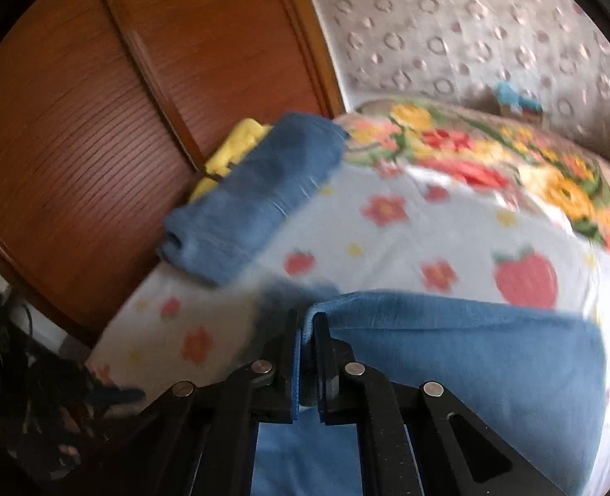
front-most of the spot at (170, 311), the spot at (166, 168): the spot at (170, 311)
front-most of the spot at (368, 276), the spot at (304, 228): the spot at (368, 276)
front-most of the spot at (326, 72), the spot at (402, 285): the spot at (402, 285)
range to the spot at (94, 237): 58 cm
distance the spot at (368, 276) to the spot at (304, 228): 10 cm
point-to-point distance the spot at (170, 311)–the spot at (166, 168): 62 cm
real distance the spot at (94, 237) to the spot at (326, 72): 197 cm
